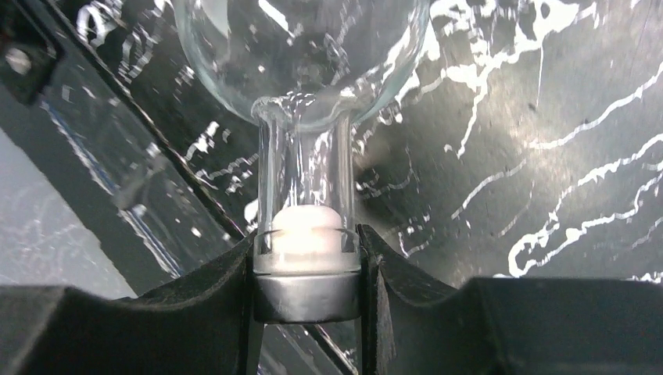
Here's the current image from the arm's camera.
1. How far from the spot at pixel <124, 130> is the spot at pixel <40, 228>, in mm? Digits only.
154
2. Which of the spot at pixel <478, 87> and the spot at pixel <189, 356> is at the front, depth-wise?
spot at pixel <189, 356>
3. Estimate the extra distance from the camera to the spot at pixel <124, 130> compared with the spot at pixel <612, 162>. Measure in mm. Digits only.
98
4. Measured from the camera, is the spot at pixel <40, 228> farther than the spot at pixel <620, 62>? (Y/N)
Y
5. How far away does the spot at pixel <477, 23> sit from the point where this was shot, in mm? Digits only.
191
